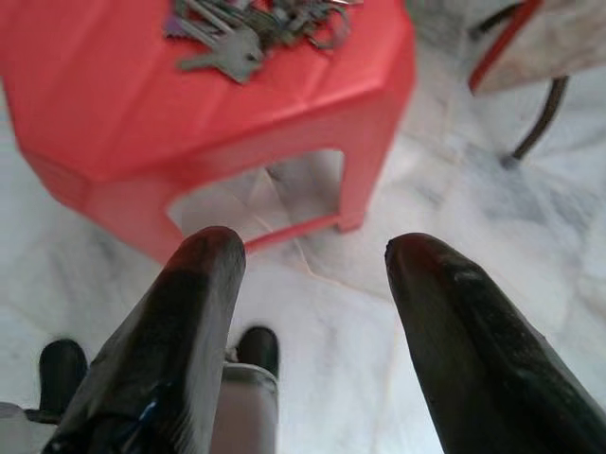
How far is pixel (x=91, y=185) located from pixel (x=394, y=295)? (in mm) Number only.
Answer:
204
Find the distance between pixel (x=91, y=185) and the camera. (in mm) Number only.
Answer:
231
Give me the depth of pixel (x=509, y=30). (in mm) Number only.
Answer:
366
depth from camera for pixel (x=394, y=295)
(in mm) Number only.
Answer:
100
